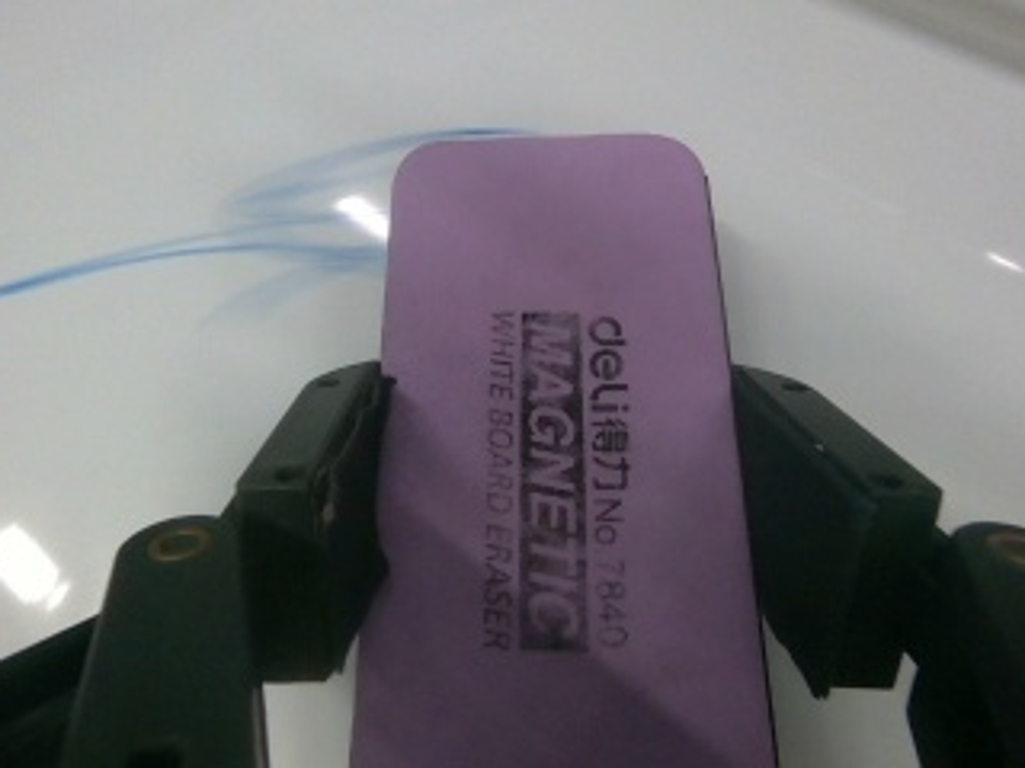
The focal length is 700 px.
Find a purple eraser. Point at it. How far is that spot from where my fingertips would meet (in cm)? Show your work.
Where the fingertips would meet: pixel (537, 424), depth ≈ 11.2 cm
Purple eraser: pixel (562, 635), depth ≈ 7.9 cm
Forward = object depth - fingertip depth = 7.9 - 11.2 = -3.3 cm
Right of the fingertips ≈ 0.0 cm
Down from the fingertips ≈ 2.2 cm
Total distance = √(forward² + right² + down²) = √((-3.3)² + 0.0² + 2.2²) = 4.0 cm
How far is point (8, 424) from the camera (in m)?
0.133
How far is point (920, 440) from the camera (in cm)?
12.1
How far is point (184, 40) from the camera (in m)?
0.165
